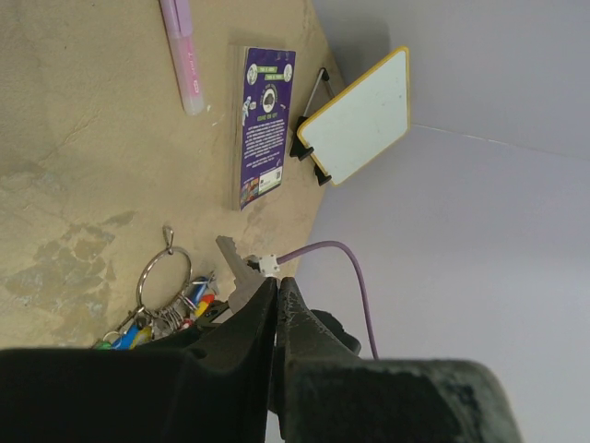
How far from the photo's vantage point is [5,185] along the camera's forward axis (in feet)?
0.779

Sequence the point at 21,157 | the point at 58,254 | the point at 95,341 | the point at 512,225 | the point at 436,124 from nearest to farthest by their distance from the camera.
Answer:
the point at 21,157
the point at 58,254
the point at 95,341
the point at 512,225
the point at 436,124

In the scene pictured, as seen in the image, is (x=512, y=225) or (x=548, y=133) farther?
(x=512, y=225)

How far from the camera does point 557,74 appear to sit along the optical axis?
1.739 ft

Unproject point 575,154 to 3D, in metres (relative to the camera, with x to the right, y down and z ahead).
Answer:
(0.570, -0.145, 0.732)

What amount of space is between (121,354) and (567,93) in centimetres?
72.7

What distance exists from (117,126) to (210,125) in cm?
12.3

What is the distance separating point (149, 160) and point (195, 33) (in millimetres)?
131

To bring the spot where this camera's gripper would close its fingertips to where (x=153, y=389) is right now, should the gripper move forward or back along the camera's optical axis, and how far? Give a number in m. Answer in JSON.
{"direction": "back", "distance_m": 0.118}

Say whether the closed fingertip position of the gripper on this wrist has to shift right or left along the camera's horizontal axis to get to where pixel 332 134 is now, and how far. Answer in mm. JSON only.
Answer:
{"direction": "right", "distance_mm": 64}

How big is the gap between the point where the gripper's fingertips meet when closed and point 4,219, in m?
0.219

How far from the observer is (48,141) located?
0.253m

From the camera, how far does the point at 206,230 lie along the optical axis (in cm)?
46.6

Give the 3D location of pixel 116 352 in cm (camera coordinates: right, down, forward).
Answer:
(-1.7, 1.2, 3.2)

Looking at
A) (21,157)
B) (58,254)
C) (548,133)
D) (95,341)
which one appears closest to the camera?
(21,157)

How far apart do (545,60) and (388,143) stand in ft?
1.066

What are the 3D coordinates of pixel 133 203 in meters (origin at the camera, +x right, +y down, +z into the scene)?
(-0.159, -0.020, 0.342)

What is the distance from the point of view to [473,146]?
31.58 inches

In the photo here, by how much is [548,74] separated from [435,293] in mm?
454

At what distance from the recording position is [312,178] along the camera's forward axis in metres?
0.746

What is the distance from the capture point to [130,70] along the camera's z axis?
29.4 cm

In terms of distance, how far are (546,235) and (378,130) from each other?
410 mm

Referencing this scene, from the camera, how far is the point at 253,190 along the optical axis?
19.59 inches

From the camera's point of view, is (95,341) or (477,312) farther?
(477,312)

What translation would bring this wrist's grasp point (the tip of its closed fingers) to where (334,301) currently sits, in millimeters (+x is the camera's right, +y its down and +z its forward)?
(88, 153, 687)

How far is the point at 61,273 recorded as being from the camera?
0.295 meters

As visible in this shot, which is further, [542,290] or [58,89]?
[542,290]
